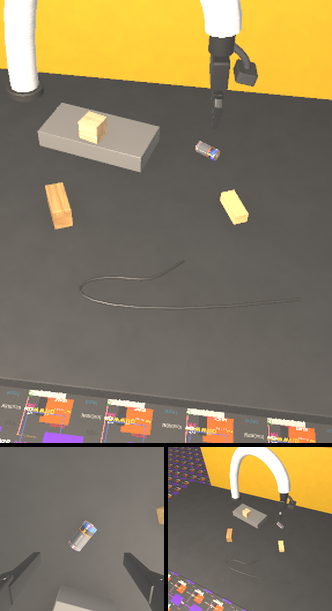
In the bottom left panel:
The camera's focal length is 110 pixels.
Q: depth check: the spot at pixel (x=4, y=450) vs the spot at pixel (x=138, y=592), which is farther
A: the spot at pixel (x=138, y=592)
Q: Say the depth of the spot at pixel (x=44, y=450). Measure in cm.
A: 18.0 centimetres
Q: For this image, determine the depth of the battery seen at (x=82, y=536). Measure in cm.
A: 18.1 centimetres
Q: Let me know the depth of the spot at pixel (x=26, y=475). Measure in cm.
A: 18.9 centimetres
